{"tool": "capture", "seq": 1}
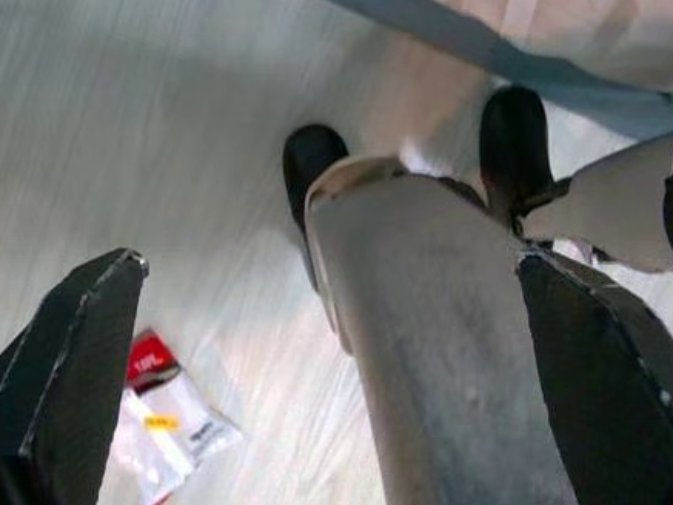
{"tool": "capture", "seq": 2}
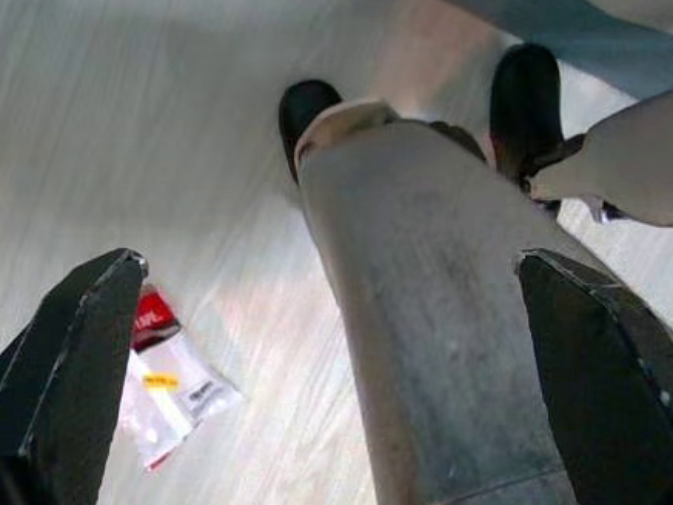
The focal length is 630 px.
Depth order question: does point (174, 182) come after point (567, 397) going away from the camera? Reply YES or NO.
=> YES
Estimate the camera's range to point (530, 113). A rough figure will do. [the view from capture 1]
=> 63 centimeters
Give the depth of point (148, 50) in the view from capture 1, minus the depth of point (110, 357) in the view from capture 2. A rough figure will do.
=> 49 centimeters
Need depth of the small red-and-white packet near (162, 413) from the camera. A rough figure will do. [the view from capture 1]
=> 66 centimeters
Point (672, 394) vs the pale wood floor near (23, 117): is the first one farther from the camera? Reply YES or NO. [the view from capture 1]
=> NO
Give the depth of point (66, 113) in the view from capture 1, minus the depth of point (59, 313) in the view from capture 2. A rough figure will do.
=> 50 centimeters
